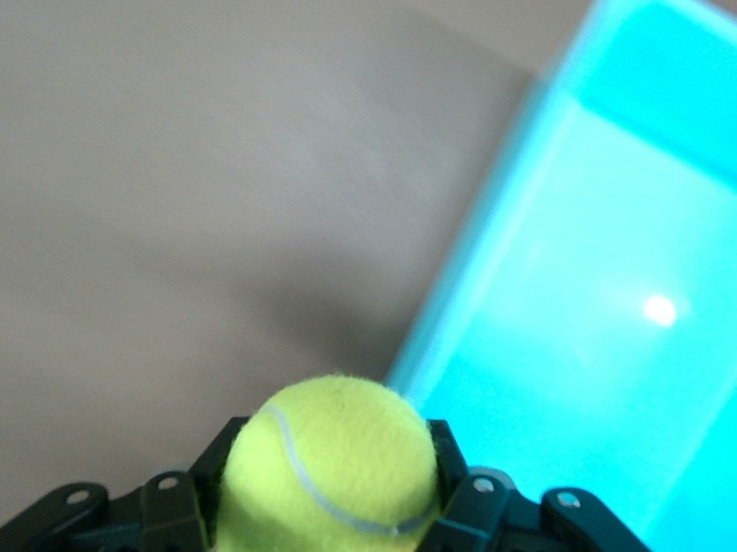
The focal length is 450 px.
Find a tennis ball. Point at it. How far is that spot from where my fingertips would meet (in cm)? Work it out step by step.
Where the fingertips would meet: pixel (341, 439), depth ≈ 16.4 cm
Tennis ball: pixel (331, 470), depth ≈ 11.4 cm
Forward = object depth - fingertip depth = 11.4 - 16.4 = -5.0 cm
Right of the fingertips ≈ 0.0 cm
Down from the fingertips ≈ -1.0 cm
Distance = √(forward² + right² + down²) = √((-5.0)² + 0.0² + (-1.0)²) = 5.1 cm
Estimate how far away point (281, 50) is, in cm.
27.6
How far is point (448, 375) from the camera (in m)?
0.31
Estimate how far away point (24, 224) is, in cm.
28.2
